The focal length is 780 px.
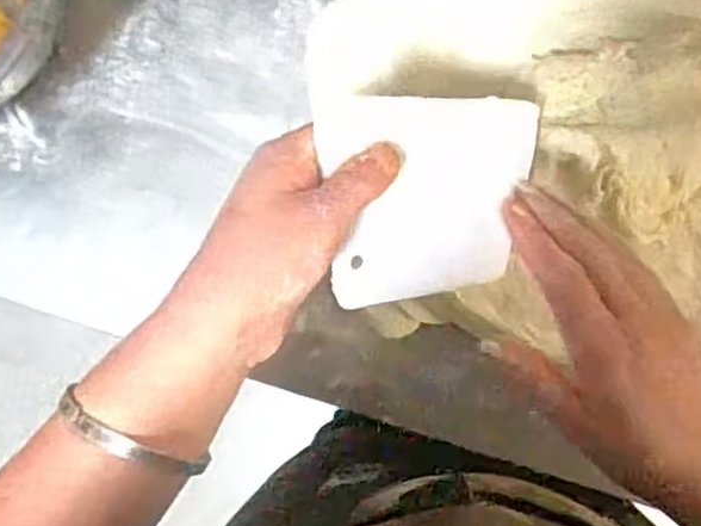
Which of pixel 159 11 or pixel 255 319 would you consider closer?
pixel 255 319

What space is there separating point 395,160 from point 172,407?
0.451 ft

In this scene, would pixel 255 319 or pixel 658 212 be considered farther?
pixel 658 212

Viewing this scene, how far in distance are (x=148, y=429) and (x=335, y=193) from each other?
11.6 centimetres

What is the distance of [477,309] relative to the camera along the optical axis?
49.0cm

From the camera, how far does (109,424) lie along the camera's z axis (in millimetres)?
297

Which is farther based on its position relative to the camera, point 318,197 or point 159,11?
point 159,11

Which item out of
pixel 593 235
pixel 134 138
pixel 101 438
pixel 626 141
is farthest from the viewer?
pixel 134 138

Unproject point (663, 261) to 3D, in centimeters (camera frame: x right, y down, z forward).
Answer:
(19.2, -0.1, 46.1)

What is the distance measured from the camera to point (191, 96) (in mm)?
543

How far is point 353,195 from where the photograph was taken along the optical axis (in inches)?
12.71

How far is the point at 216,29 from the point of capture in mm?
543

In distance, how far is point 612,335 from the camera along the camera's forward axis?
0.304 meters

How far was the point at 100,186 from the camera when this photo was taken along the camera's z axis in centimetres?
54.4

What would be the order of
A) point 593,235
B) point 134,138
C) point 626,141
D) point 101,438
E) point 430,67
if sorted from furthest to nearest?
point 134,138
point 430,67
point 626,141
point 593,235
point 101,438

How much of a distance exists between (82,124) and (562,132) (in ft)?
1.044

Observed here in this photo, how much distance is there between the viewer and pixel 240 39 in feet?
1.774

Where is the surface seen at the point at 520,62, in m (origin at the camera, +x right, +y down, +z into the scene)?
(0.101, -0.118, 0.458)

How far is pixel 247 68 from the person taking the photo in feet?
1.768

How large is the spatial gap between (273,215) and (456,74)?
203 millimetres

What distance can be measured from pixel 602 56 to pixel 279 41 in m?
0.215

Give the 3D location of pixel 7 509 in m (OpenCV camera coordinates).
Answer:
(-0.120, 0.088, 0.290)

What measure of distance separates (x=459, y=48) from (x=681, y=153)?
0.144 metres
